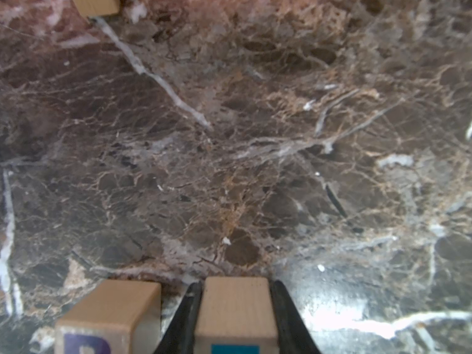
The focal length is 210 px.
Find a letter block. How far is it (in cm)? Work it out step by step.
Position in the image: (237, 328)
Endpoints: (197, 321), (275, 321)
Apparent size = 275 - 197 = 78 px
True size: about 2.7 cm
Distance = focal length * true size / apparent size = 210 * 2.7 / 78 = 7.3 cm
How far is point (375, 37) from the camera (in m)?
0.09
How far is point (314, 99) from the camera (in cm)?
9.6
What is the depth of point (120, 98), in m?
0.10
